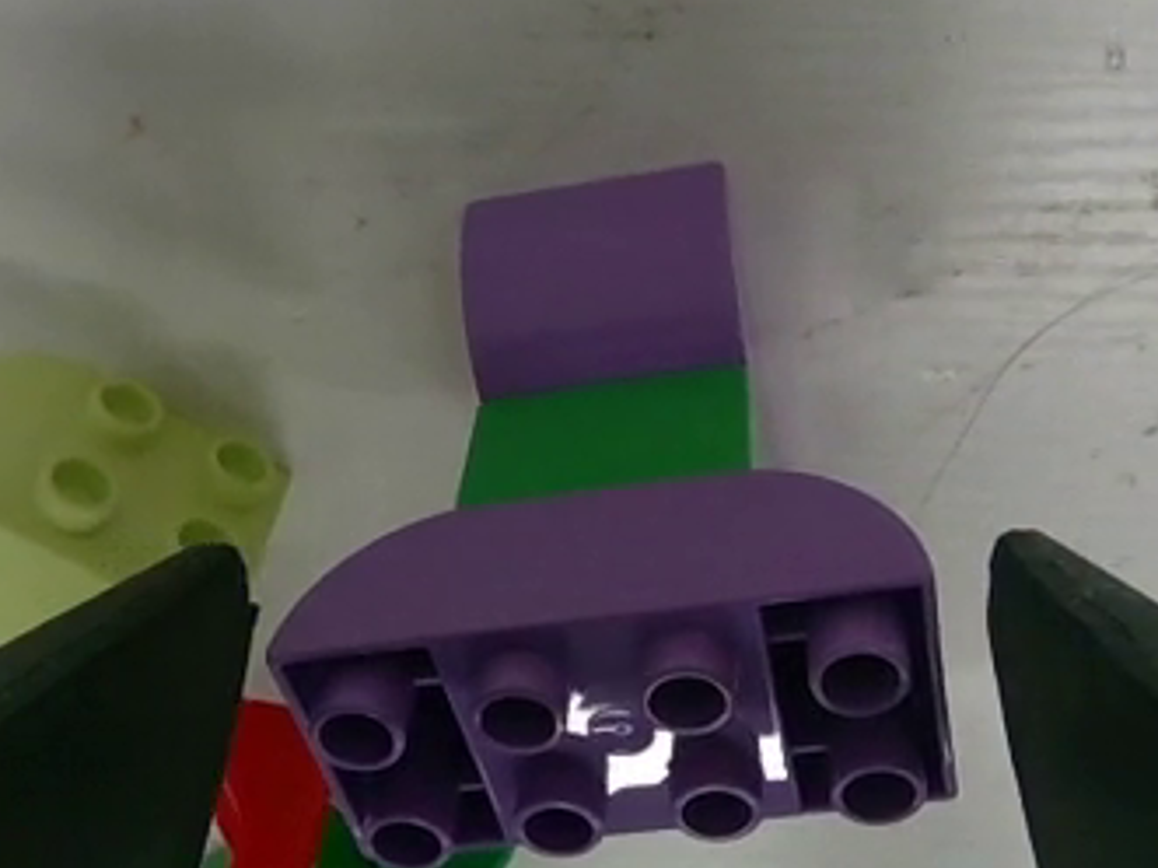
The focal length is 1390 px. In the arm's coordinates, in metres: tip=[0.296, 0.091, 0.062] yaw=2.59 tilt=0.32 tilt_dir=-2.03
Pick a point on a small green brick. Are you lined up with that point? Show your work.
Small green brick: pixel (624, 432)
Going straight down, the gripper lands at: (616, 567)
Error right in the picture ≈ 0.001 m
Error up in the picture ≈ 0.012 m
Picture right, in the arm's axes = (cos(yaw), sin(yaw)) = (cos(2.59), sin(2.59)) = (-0.852, 0.524)
Picture up, in the arm's axes = (-sin(yaw), cos(yaw)) = (-0.524, -0.852)
Move = error right * picture right + error up * picture up = 0.001 * (-0.852, 0.524) + 0.012 * (-0.524, -0.852) = (-0.007, -0.010) m
Target = tip + move = (0.296, 0.091) + (-0.007, -0.010) = (0.289, 0.081) m
Length of the move = sqrt((-0.007)^2 + (-0.010)^2) = 0.012 m
Lined up (within 0.02 m)? 0.012 < 0.02, so yes
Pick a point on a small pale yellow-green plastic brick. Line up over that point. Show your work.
Small pale yellow-green plastic brick: pixel (40, 481)
Going straight down, the gripper lands at: (616, 567)
Error right in the picture ≈ -0.069 m
Error up in the picture ≈ 0.000 m
Picture right, in the arm's axes = (cos(yaw), sin(yaw)) = (cos(2.59), sin(2.59)) = (-0.852, 0.524)
Picture up, in the arm's axes = (-sin(yaw), cos(yaw)) = (-0.524, -0.852)
Move = error right * picture right + error up * picture up = -0.069 * (-0.852, 0.524) + 0.000 * (-0.524, -0.852) = (0.059, -0.036) m
Target = tip + move = (0.296, 0.091) + (0.059, -0.036) = (0.355, 0.055) m
Length of the move = sqrt(0.059^2 + (-0.036)^2) = 0.069 m
Lined up before the move (within 0.02 m)? 0.069 >= 0.02, so no
